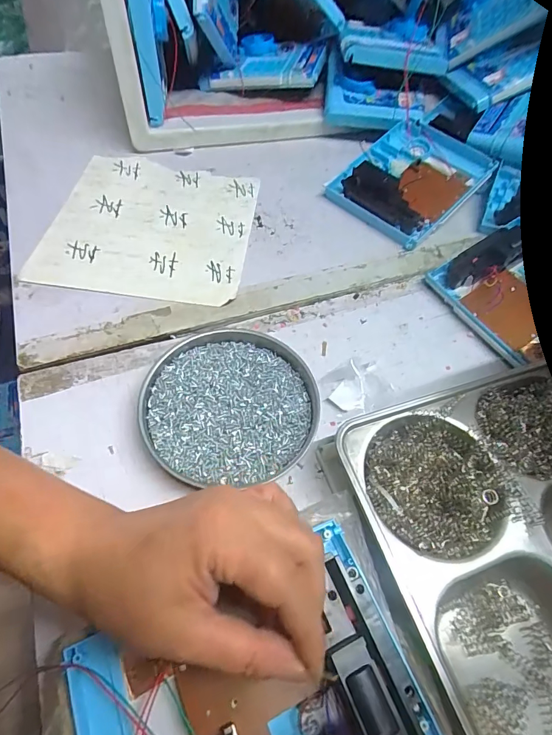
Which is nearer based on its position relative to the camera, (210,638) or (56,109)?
(210,638)

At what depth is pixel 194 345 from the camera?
0.35 m

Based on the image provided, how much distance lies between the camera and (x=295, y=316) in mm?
394

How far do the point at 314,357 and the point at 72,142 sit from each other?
17.53 inches

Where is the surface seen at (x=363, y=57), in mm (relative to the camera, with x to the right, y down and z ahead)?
(112, -398, 515)

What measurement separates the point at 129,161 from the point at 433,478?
0.49m

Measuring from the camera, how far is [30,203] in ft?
1.43

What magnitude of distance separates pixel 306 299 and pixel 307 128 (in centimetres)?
30.7

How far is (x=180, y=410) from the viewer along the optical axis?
31.9cm

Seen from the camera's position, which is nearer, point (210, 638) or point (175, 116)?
point (210, 638)

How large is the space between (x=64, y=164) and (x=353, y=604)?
557 millimetres

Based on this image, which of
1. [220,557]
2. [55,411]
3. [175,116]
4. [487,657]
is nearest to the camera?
[220,557]

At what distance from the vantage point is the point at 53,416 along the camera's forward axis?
31.9cm

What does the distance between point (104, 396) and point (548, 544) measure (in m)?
0.34

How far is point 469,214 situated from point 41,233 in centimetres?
48.6

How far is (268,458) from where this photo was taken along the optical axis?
30.8cm

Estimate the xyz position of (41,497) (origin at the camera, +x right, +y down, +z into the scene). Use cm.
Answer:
(-12.7, 7.1, 21.8)

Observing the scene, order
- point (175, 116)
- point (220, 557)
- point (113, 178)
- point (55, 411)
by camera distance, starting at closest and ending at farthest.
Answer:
point (220, 557) → point (55, 411) → point (113, 178) → point (175, 116)

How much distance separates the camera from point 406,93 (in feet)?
1.74

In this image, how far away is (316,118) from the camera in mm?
557

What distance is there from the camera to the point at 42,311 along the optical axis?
36.6 cm

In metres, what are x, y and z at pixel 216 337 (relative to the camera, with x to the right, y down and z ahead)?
(-0.052, -0.026, 0.352)

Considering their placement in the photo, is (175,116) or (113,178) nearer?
(113,178)
